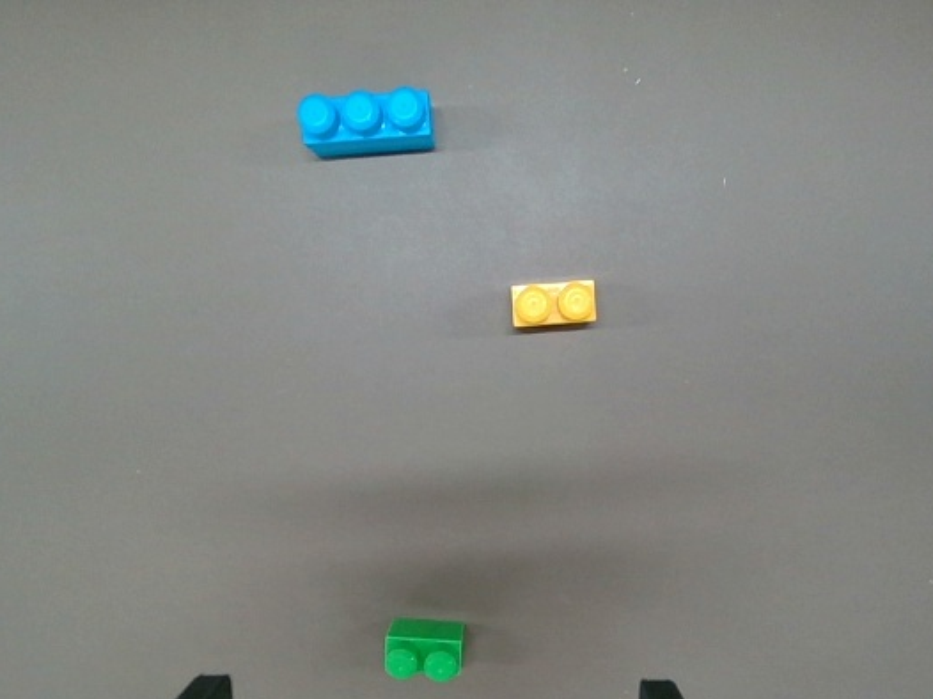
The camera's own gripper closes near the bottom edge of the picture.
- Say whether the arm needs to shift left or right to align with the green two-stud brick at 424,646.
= left
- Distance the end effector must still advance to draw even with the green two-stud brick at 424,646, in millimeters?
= 395
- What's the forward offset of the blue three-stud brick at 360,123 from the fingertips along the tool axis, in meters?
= 0.349
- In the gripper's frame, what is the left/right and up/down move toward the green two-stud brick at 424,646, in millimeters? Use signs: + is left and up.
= +38, -150
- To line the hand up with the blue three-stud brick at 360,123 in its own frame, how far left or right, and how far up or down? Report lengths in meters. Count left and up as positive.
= +0.077, +0.255
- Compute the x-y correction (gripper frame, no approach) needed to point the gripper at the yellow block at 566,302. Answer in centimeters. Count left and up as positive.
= -7.2, +12.9
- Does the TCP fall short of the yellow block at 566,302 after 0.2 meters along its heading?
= Yes.
